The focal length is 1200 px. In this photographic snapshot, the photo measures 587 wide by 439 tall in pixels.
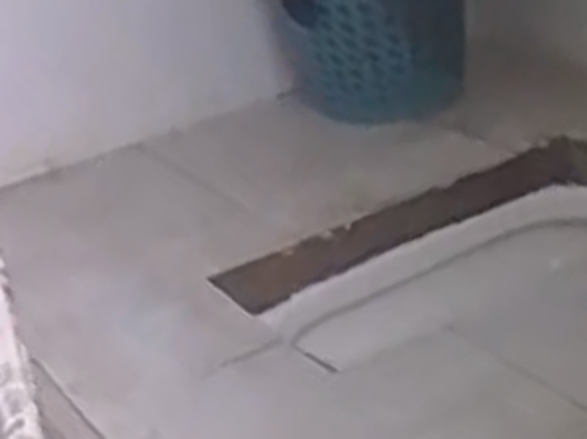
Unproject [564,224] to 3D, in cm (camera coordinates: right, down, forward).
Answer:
(33.7, 0.6, 147.3)

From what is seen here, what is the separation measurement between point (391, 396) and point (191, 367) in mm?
178

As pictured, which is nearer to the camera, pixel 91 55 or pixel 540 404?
pixel 540 404

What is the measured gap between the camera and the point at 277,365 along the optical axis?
1.09m

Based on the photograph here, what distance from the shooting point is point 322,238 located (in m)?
1.37

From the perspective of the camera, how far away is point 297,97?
5.415 ft

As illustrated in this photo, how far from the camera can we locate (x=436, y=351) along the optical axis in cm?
111.9

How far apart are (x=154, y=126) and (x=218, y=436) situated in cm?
78.2

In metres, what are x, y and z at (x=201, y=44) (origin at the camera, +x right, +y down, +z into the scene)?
(-0.127, -0.243, 1.663)

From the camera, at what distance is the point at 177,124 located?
1683mm

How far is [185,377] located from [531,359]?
1.010ft

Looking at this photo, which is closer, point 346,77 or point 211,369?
point 211,369

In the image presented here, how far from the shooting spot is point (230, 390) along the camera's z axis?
1.04m

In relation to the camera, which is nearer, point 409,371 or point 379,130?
point 409,371

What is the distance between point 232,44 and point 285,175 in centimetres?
21.3

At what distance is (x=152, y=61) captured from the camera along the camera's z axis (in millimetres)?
1690

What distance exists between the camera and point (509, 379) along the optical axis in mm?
1025

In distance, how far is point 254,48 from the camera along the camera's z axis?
1641mm

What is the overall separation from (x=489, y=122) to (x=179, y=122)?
43.2 centimetres

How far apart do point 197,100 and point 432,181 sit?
1.171 feet

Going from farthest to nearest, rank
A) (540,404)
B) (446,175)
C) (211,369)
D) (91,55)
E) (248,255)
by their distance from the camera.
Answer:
(91,55) → (446,175) → (248,255) → (211,369) → (540,404)

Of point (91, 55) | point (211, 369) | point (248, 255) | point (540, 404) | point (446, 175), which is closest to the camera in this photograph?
point (540, 404)

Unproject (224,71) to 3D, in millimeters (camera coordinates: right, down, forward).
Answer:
(-94, -204, 1656)
